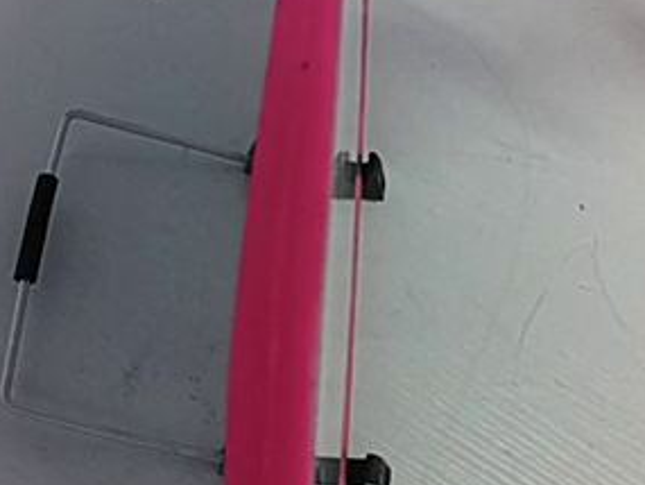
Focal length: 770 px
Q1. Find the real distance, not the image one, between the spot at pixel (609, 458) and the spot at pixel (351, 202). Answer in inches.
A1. 7.7 inches

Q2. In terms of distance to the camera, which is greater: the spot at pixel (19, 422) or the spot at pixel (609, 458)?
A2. the spot at pixel (609, 458)

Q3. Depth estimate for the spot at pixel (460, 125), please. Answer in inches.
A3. 18.1 inches

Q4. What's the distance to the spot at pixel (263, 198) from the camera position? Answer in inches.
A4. 2.2 inches

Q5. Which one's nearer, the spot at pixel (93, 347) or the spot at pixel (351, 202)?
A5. the spot at pixel (93, 347)

